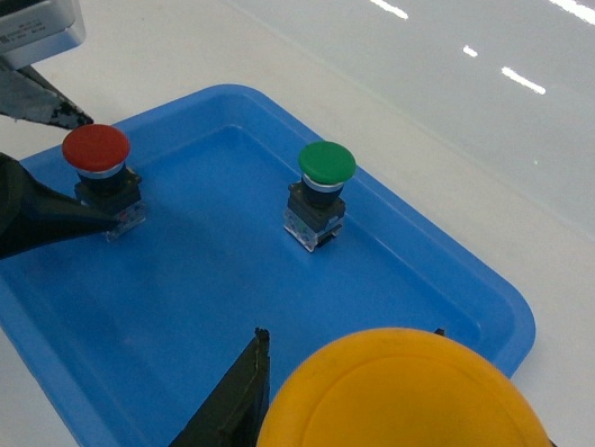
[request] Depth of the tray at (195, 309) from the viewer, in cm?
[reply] 29
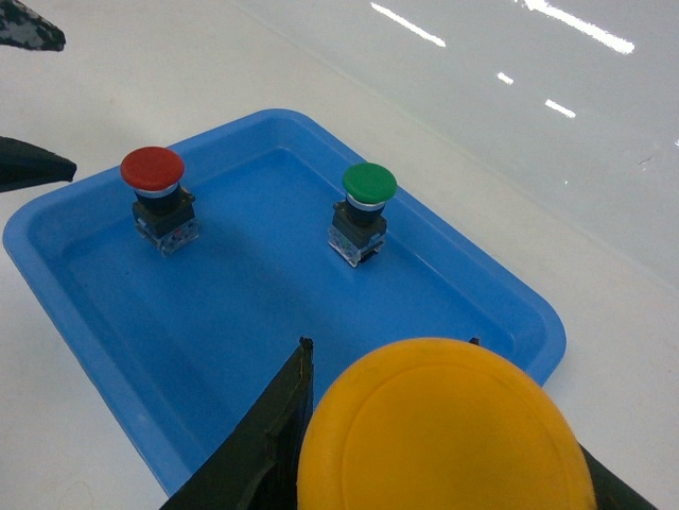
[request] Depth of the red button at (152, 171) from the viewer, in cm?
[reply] 27
